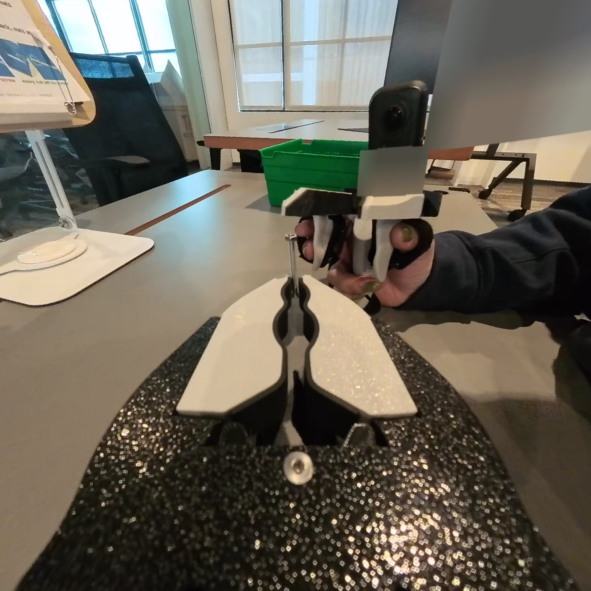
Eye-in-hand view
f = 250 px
- How far is it from the green bin near (306,173) over to the grey table near (160,289)?
- about 325 mm
- How much greater is the camera distance to the green bin near (306,173) than to the sign near (49,248)?
- about 111 mm
- Please tell me the depth of the grey table near (160,289) as seen from the camera.
- about 288 mm
